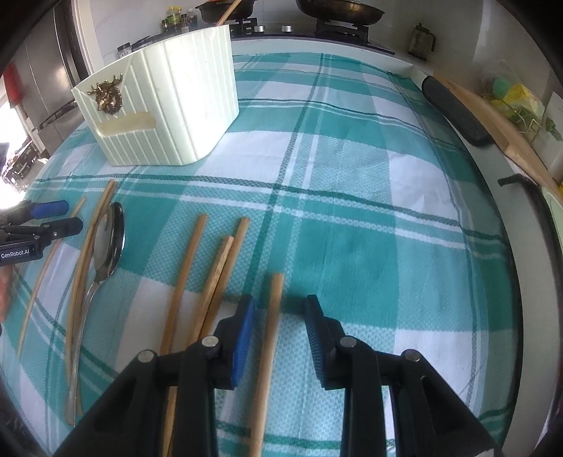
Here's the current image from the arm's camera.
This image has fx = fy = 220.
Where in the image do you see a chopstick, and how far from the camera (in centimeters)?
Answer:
[269, 345], 11.3 cm
